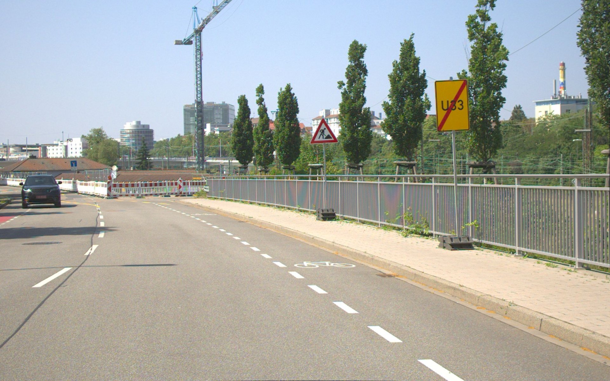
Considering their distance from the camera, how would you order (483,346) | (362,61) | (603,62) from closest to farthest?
(483,346)
(603,62)
(362,61)

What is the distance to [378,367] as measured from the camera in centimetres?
856

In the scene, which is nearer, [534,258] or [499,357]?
[499,357]

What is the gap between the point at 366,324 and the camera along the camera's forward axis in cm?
1095

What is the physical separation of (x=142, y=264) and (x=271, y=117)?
40877 millimetres

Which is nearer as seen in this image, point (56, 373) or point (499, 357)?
point (56, 373)

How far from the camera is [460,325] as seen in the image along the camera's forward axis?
35.9 ft

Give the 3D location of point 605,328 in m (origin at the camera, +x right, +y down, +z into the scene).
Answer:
(2.73, 1.27, 9.84)

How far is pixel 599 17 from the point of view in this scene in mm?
17014

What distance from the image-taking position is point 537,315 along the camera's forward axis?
10.9m

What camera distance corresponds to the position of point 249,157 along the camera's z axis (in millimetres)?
65639

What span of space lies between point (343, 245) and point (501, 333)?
11335 mm

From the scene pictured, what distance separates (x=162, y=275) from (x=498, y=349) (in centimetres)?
775

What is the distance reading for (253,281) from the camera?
50.3 ft

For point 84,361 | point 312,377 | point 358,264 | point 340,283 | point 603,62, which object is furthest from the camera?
point 358,264

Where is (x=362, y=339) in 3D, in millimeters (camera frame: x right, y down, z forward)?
(553, 1399, 10026)

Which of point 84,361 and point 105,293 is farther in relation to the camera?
point 105,293

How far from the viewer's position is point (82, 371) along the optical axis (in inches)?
329

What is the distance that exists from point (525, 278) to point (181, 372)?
23.0 ft

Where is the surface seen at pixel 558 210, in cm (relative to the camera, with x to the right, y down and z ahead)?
(380, 35, 1620)

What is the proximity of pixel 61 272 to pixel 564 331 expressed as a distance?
8908 millimetres

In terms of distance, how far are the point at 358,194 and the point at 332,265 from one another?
43.1ft

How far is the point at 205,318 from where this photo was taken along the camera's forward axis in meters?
11.4
